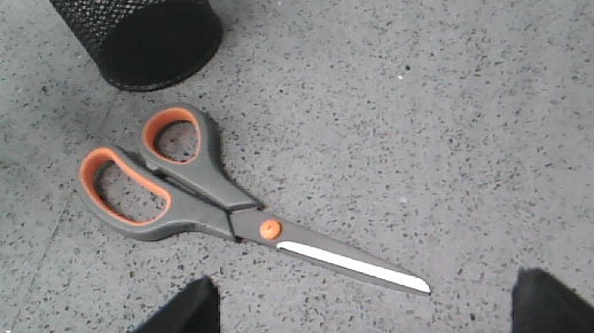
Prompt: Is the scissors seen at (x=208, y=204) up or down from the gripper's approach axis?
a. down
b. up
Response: a.

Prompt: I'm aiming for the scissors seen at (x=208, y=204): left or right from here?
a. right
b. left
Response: b.

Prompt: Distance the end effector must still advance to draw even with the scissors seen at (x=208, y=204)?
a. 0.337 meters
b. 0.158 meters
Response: b.

